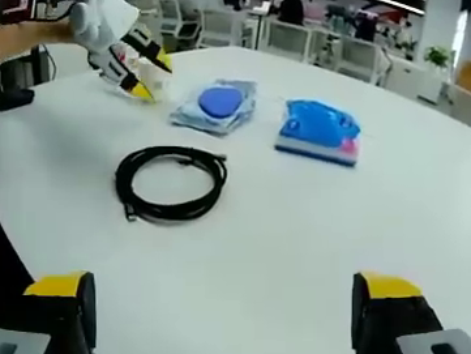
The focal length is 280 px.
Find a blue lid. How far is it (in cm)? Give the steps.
Location: (221, 102)
Edges: (198, 102), (240, 102)
Size in pixels = 240 - 198 = 42 px
Actual size: about 8.4 cm
Distance = focal length * actual size / size in pixels = 280 * 8.4 / 42 = 56.0 cm
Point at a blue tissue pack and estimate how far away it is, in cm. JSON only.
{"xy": [321, 132], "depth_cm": 40.6}
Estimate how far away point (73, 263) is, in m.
0.208
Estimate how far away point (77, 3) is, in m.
0.250
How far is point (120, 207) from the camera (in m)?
0.282
